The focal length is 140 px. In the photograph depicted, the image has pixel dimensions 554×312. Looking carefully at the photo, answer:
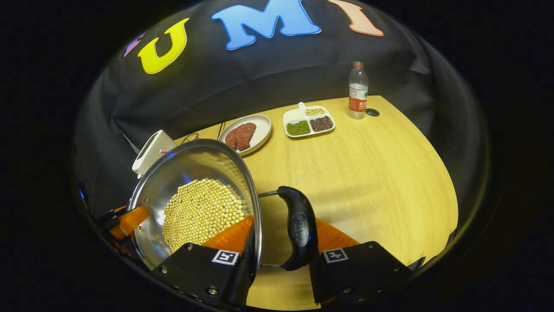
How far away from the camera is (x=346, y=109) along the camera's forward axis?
451mm

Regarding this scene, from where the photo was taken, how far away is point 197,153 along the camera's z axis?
0.622ft

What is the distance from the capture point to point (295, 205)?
4.44 inches

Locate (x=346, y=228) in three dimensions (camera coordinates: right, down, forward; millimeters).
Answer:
(136, 153, 218)

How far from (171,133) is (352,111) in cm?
86.1

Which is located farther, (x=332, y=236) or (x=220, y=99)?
(x=220, y=99)

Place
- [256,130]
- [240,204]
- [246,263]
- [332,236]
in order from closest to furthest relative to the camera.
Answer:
[246,263]
[332,236]
[240,204]
[256,130]

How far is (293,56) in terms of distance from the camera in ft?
1.212

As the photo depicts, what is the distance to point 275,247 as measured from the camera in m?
0.227

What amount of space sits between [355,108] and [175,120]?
792 millimetres

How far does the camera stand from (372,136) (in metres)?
0.339

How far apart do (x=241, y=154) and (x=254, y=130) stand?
0.419 feet

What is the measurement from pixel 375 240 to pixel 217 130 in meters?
0.707

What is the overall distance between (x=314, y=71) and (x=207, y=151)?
0.499m

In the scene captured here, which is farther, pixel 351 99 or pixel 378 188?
pixel 351 99

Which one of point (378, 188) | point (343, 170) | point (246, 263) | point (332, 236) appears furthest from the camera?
point (343, 170)

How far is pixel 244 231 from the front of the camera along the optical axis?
101mm

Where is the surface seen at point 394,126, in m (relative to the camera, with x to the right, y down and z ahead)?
(0.394, -0.127, 0.333)

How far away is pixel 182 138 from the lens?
62.8 cm

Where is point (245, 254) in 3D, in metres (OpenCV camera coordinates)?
(-0.021, 0.070, 0.070)

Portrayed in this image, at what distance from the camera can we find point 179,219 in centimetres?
17.1

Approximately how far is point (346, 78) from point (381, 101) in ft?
0.641

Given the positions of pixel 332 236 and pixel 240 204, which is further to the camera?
pixel 240 204
